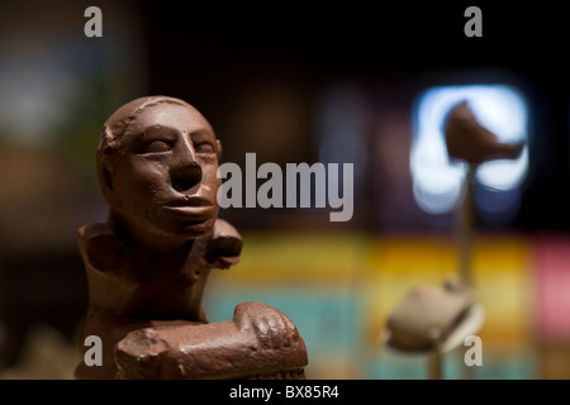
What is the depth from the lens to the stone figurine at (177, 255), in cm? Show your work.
Edges: (179, 99), (179, 379)
Physical size across the view ≈ 12.1 cm
Size in the image = 379 − 99 = 280 px
Focal length ≈ 840 px
Distance = focal length × physical size / size in the image = 840 × 12.1 / 280 = 36.3 cm
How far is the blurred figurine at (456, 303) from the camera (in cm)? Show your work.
Edges: (498, 137), (428, 375)
Physical size across the view ≈ 15.3 cm
Size in the image = √((498 − 428)² + (375 − 137)²) = 248 px
Distance = focal length × physical size / size in the image = 840 × 15.3 / 248 = 51.8 cm
